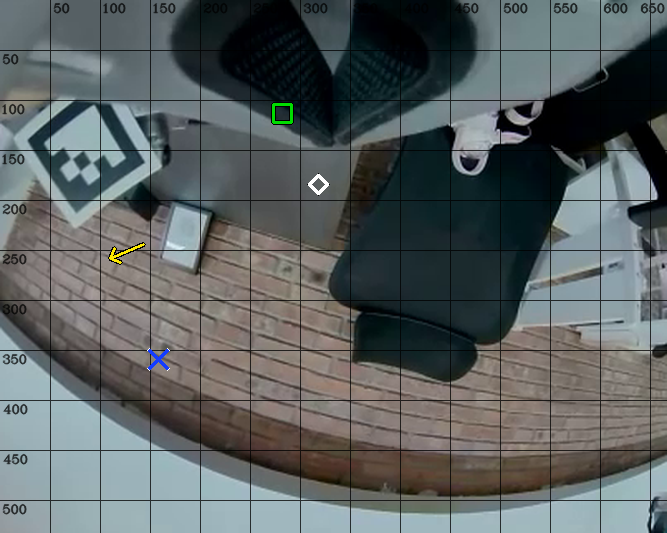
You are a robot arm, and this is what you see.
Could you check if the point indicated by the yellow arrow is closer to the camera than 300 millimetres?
no
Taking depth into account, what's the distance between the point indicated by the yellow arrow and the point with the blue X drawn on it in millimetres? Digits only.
403
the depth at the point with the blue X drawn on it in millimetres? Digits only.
662
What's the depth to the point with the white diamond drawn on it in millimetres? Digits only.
418
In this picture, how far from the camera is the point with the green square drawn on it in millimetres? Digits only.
77
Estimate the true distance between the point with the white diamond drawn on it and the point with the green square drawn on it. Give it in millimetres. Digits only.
352
